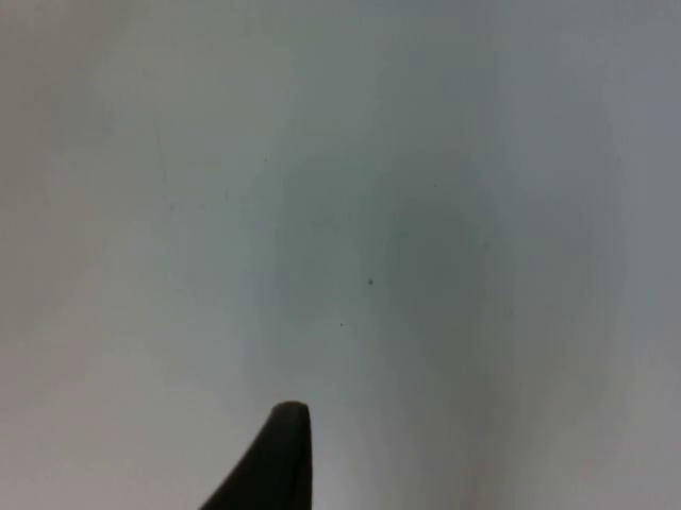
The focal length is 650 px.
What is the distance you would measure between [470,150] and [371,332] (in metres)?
0.11

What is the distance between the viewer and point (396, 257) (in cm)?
34.6

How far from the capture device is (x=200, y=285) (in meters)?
0.34

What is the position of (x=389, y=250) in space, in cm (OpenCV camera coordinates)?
(2.7, -1.3, 34.6)

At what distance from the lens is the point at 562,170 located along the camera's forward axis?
35.3 cm

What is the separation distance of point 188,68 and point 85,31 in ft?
0.21

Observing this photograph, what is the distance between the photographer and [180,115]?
362 mm

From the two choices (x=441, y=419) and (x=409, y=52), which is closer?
(x=441, y=419)

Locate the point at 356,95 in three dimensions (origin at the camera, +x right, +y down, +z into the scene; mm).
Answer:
(10, -100, 363)

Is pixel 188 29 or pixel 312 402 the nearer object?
pixel 312 402

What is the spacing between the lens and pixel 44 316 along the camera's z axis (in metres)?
0.34

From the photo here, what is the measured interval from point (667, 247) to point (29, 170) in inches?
13.56

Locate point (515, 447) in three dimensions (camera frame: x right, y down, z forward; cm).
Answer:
(8.8, 8.8, 32.7)

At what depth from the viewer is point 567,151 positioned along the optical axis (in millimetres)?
355

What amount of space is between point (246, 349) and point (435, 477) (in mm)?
116

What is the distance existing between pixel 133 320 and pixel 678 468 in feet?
0.94

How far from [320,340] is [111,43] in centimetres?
20.7

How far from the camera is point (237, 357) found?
0.34 m

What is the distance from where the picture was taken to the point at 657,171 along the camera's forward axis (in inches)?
13.85

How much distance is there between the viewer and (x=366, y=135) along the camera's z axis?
35.8 centimetres
